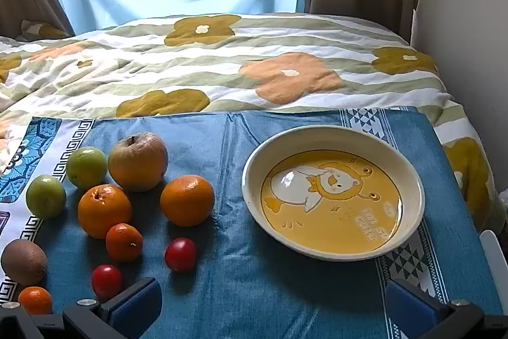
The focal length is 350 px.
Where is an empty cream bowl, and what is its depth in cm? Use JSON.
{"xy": [408, 173], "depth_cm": 39.7}
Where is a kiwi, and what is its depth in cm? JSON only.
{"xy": [23, 262], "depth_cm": 30.0}
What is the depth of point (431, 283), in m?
0.327
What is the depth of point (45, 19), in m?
1.384
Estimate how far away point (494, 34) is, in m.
0.857
